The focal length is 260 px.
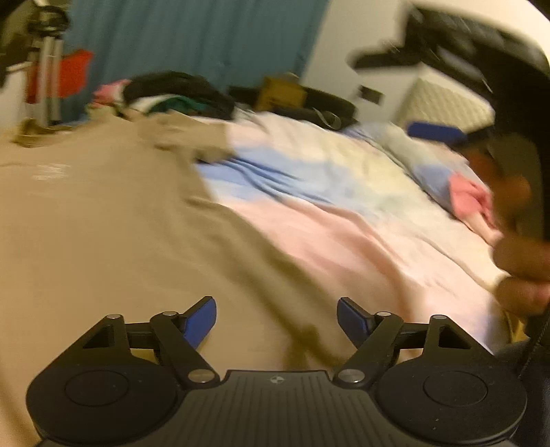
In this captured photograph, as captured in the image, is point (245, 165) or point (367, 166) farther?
point (367, 166)

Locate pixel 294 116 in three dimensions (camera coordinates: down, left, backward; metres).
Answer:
(-0.595, -0.079, -1.137)

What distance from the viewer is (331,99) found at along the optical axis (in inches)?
59.66

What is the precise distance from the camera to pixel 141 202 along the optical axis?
0.277 meters

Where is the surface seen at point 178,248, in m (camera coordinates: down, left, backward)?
(0.008, 0.097, -0.238)

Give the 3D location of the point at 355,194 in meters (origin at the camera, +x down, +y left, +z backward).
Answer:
(-0.095, -0.162, -0.515)

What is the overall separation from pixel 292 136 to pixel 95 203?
19.74 inches

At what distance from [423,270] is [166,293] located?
1.236ft

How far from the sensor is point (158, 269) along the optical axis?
0.701ft

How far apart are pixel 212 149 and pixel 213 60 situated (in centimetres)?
133.4

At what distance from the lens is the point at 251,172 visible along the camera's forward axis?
448 millimetres

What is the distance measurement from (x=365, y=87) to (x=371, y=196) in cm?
132.6

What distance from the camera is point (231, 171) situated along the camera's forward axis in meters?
0.429

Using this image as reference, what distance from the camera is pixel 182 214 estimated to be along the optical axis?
27.5 centimetres

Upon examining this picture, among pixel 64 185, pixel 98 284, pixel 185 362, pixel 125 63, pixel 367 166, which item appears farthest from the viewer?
pixel 125 63

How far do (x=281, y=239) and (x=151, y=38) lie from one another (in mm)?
1490

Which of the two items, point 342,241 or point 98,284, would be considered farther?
point 342,241

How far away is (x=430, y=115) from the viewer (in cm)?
108.2

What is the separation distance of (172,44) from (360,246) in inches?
60.62

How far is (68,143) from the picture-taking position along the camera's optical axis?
0.325 metres

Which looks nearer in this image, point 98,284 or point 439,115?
point 98,284

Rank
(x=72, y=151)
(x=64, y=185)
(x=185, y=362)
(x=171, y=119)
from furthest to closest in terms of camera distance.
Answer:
1. (x=171, y=119)
2. (x=72, y=151)
3. (x=64, y=185)
4. (x=185, y=362)

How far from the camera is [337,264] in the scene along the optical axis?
1.011 feet
